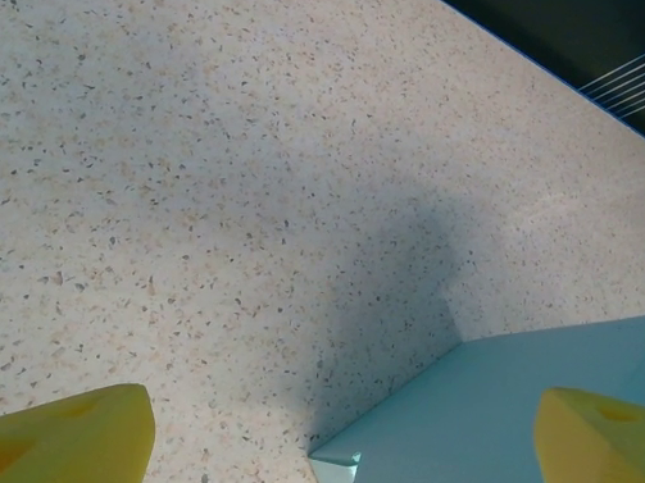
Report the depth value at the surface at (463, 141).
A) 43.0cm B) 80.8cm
A

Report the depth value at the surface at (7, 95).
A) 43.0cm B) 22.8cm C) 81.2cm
B

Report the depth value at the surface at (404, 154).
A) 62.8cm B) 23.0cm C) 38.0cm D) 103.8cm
C

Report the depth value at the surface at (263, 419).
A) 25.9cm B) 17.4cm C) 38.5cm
A

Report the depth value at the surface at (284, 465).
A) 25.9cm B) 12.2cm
A

